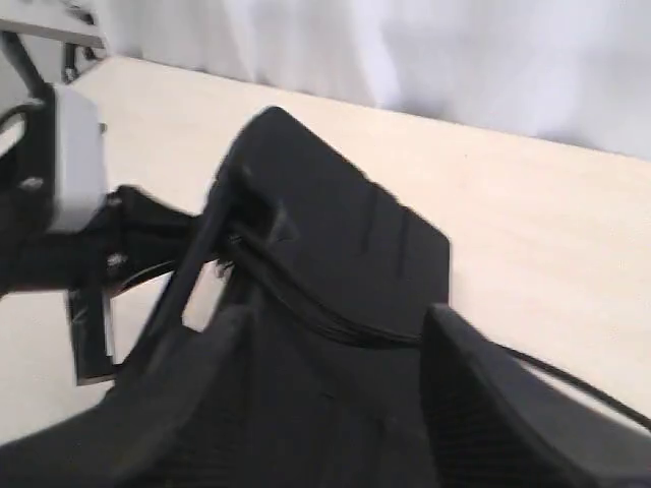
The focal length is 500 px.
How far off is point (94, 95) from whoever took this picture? Roughly 753 millimeters
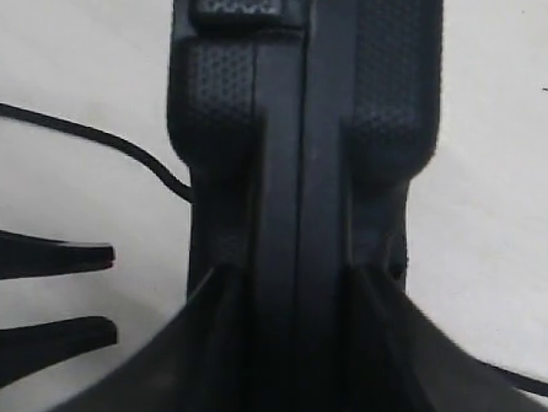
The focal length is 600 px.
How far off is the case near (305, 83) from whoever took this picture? Roughly 103 millimeters
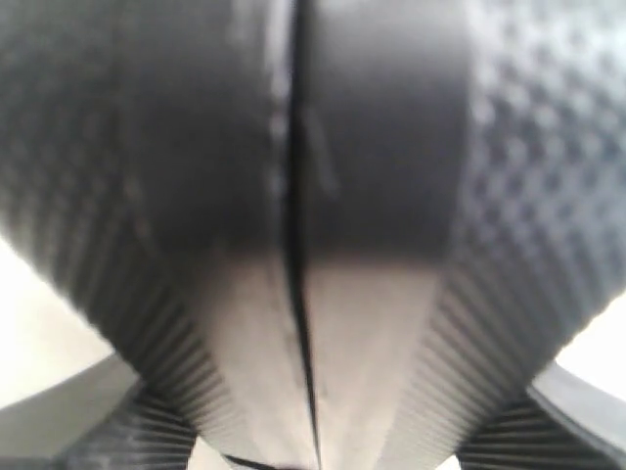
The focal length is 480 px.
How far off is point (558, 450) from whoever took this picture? Roughly 70 millimeters
